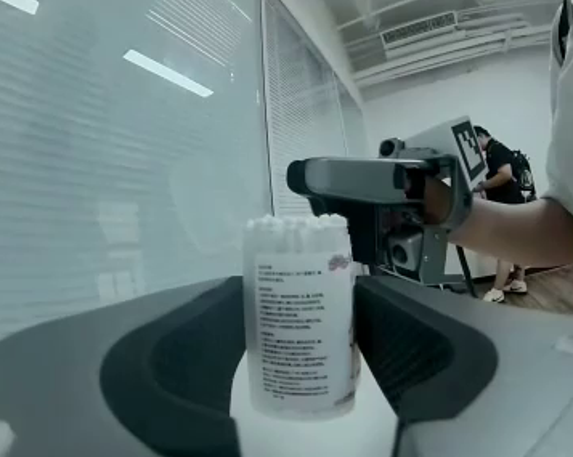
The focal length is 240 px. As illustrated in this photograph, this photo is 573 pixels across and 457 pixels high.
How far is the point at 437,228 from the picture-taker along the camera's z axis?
179 mm

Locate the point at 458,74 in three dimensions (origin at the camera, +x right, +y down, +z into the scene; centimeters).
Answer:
(220.6, -183.3, 220.1)

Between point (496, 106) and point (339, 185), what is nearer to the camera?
point (339, 185)

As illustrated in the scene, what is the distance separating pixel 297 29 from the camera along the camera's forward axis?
118.2 centimetres

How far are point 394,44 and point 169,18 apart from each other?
2.478 m

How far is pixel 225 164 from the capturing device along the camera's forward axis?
682 millimetres

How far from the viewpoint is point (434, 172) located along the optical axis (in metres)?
0.168

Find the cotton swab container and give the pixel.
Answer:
(299,310)

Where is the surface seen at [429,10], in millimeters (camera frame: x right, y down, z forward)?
(1713, -2479, 1796)

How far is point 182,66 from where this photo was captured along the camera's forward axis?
1.722ft

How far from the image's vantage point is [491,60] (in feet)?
6.414

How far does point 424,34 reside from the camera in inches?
68.62

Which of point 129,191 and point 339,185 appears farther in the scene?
point 129,191

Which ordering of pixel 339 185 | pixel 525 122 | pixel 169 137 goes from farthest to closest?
pixel 525 122 > pixel 169 137 > pixel 339 185

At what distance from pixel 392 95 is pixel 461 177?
10.469 ft

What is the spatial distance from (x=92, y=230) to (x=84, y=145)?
0.154m

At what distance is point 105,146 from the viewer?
39.3 centimetres

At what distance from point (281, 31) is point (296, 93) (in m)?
0.376
